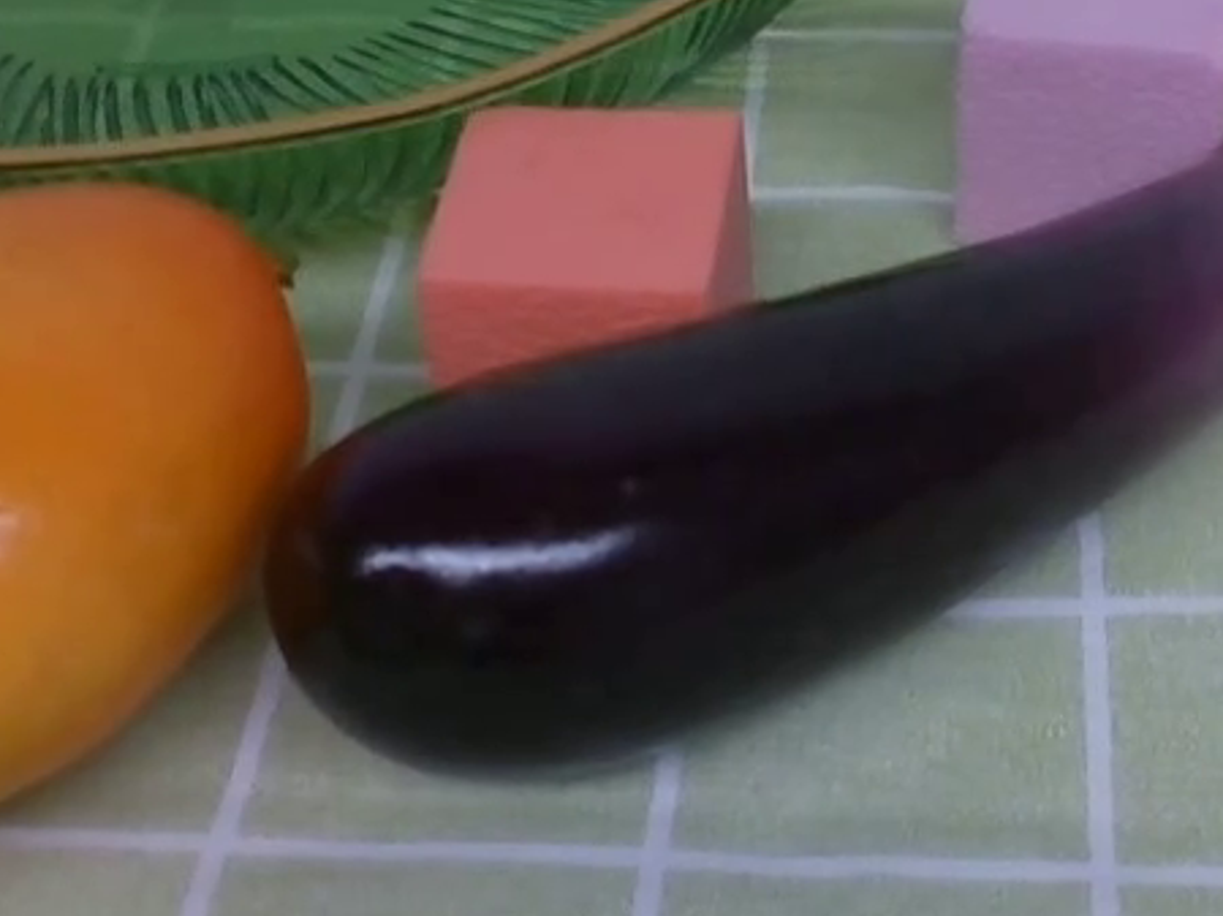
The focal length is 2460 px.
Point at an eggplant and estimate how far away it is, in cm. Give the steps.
Position in the image: (626, 534)
Endpoints: (828, 286), (937, 614)
Apparent span = √((937 - 828)² + (614 - 286)²) = 346 px
Actual span ≈ 3.8 cm
Distance = focal length × actual span / apparent span = 2460 × 3.8 / 346 = 27.0 cm
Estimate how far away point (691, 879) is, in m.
0.260
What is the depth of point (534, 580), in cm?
24.3
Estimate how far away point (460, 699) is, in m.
0.245
